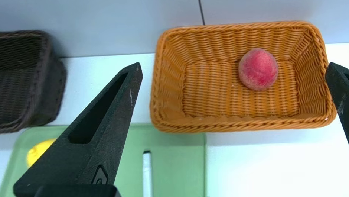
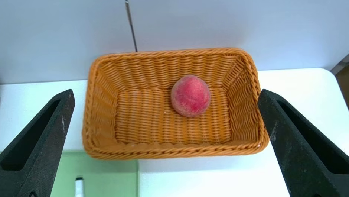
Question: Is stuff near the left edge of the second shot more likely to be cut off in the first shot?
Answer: No

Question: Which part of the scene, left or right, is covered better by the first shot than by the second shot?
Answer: Left

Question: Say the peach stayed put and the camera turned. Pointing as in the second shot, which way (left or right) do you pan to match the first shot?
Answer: Left

